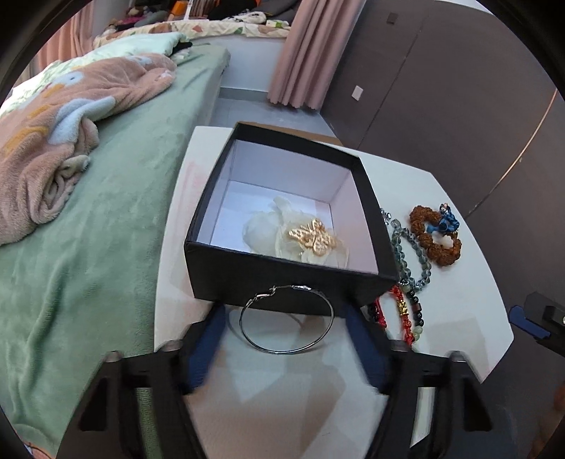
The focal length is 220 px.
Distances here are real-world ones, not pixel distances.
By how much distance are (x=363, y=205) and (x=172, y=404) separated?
0.505ft

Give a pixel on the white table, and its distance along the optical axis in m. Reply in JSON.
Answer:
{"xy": [459, 317], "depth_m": 0.171}

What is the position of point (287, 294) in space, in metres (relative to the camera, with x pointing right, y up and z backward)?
(0.002, -0.026, -0.112)

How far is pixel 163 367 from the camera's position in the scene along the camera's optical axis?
2.41 inches

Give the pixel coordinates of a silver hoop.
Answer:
(286, 319)

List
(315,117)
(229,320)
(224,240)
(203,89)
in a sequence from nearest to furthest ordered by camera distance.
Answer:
(229,320)
(224,240)
(203,89)
(315,117)

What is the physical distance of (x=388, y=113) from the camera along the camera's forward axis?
0.86m

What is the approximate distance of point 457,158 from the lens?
1.788 ft

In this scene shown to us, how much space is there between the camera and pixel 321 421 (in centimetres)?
9.7

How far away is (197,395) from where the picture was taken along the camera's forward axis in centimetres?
9.0

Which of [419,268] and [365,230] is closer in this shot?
[365,230]

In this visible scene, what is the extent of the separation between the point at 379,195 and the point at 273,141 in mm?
156

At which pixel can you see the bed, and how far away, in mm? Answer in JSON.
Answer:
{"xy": [105, 230], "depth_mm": 130}

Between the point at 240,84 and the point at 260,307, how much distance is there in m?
1.74

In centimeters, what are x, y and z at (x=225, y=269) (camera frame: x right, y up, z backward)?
(-2.6, -1.1, -9.4)

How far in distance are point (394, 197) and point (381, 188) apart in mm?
22

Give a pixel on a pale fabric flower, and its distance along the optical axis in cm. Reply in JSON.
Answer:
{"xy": [265, 232], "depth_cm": 16.1}

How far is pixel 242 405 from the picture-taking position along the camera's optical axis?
9.4cm

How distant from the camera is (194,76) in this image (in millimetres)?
392

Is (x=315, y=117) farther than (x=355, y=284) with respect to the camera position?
Yes

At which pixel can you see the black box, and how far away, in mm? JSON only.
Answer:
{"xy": [282, 278], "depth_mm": 98}

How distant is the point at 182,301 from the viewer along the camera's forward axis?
119 millimetres
